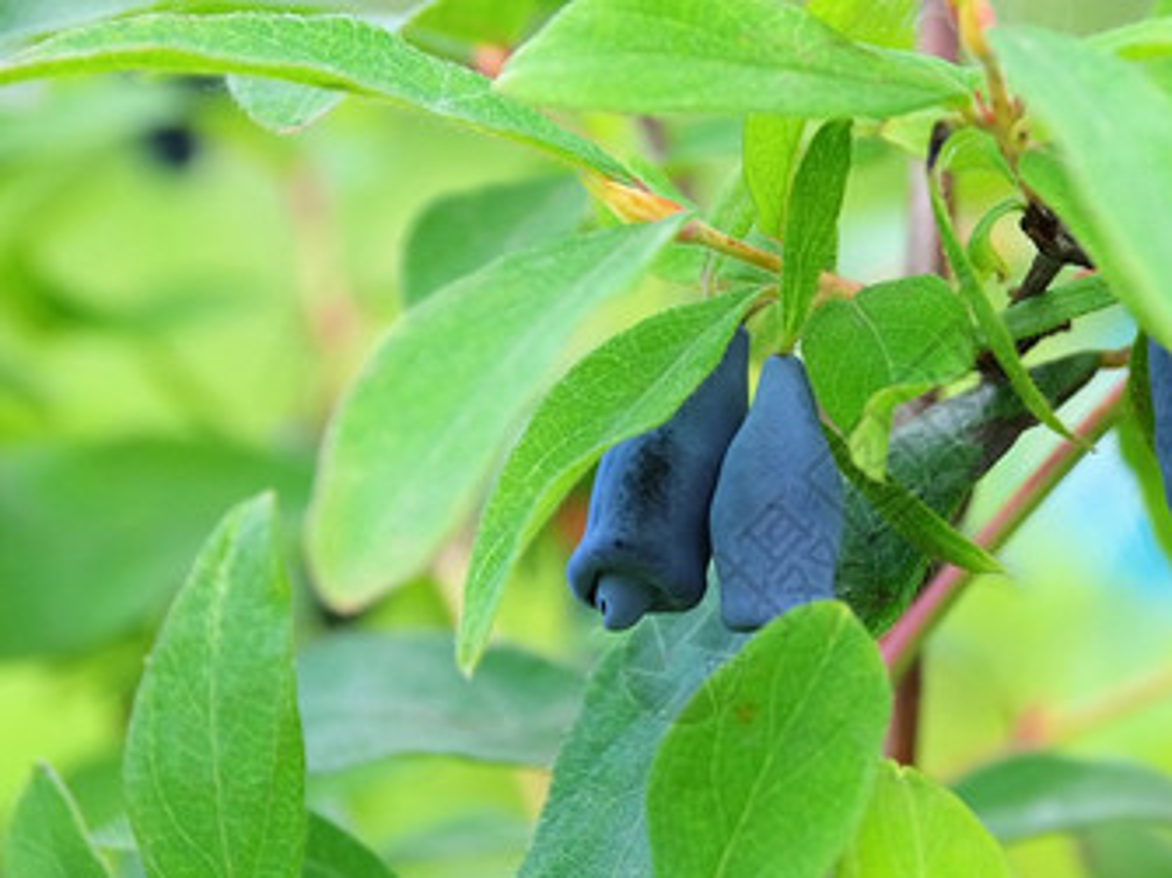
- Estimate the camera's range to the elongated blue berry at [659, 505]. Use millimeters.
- Its depth is about 218 mm.
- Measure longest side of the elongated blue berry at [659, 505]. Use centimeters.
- It measures roughly 2.1 cm.
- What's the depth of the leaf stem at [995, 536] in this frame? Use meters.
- It's about 0.256 m away.
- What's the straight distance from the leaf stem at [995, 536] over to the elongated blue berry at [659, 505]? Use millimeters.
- They're about 45 mm apart.
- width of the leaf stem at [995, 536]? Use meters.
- It's about 0.002 m across.
